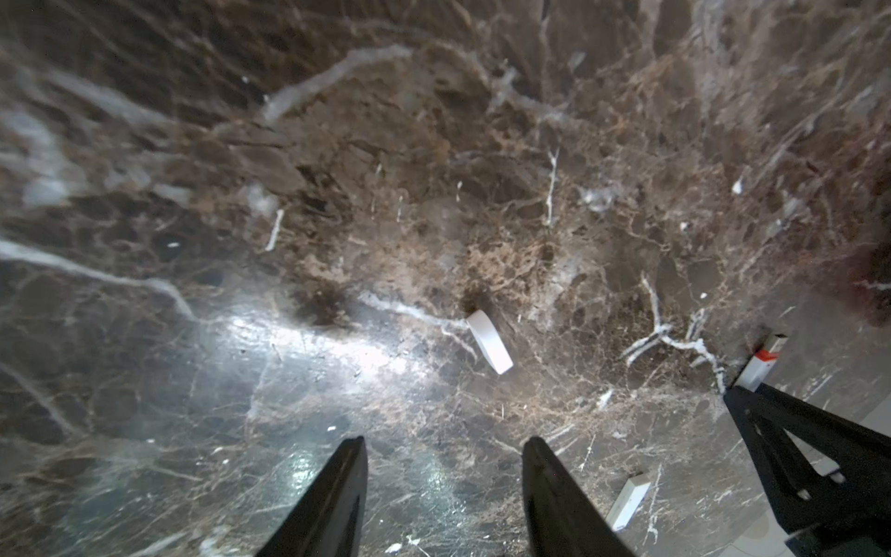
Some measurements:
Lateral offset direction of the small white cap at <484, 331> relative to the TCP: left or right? right
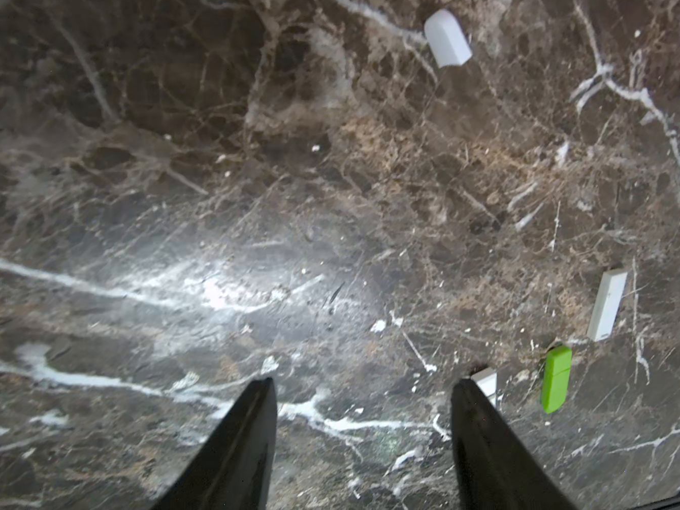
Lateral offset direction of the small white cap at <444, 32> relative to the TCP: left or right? right
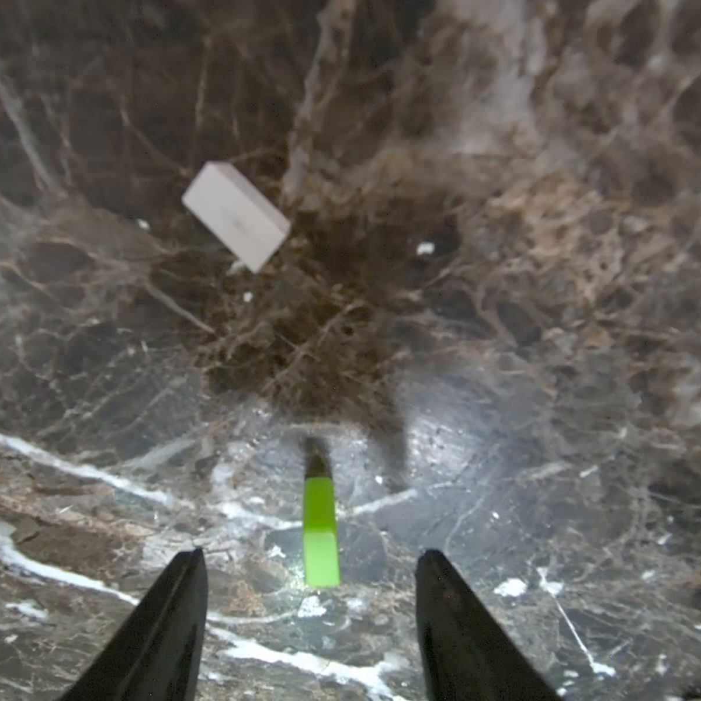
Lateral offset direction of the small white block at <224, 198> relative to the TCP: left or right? left
